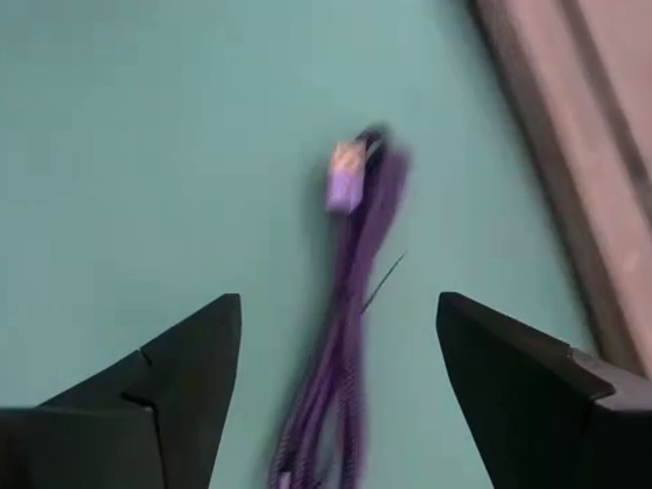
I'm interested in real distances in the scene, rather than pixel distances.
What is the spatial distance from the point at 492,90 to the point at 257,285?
16.5cm

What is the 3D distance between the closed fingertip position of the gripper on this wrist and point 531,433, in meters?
0.05

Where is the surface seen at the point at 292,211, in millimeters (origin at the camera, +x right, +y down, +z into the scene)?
(-16, -15, 201)

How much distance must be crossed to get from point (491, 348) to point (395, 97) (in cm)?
17.0

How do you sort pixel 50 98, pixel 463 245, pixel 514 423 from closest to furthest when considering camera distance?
pixel 514 423, pixel 50 98, pixel 463 245

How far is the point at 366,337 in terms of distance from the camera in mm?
199

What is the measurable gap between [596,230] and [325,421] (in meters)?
0.17

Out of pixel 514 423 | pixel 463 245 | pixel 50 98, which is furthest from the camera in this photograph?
pixel 463 245

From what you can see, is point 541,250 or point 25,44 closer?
point 25,44

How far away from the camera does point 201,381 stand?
73 millimetres

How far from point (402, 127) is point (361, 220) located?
0.06 m

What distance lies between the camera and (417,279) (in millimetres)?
210

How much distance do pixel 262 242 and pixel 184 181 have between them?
4.4cm

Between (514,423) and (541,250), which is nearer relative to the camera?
(514,423)

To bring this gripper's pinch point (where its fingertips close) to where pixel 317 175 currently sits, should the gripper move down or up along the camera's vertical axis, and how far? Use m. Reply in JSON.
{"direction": "up", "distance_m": 0.050}

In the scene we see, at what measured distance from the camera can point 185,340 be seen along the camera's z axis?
0.08m

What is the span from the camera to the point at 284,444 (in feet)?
0.60

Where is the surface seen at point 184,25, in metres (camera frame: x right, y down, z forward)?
(-0.068, -0.105, 0.204)

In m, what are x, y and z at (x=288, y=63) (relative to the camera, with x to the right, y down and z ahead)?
(-0.019, -0.090, 0.213)

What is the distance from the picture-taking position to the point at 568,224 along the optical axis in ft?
0.76

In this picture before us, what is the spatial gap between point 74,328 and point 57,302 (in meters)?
0.01

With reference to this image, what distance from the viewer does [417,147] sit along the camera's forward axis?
8.75 inches

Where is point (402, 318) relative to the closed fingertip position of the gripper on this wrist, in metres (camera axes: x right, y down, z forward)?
(0.030, 0.017, 0.095)

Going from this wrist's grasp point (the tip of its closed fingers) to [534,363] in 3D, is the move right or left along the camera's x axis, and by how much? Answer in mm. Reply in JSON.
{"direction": "right", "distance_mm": 28}

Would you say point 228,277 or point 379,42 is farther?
point 379,42

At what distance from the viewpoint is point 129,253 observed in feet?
0.59

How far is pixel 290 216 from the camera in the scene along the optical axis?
0.20 metres
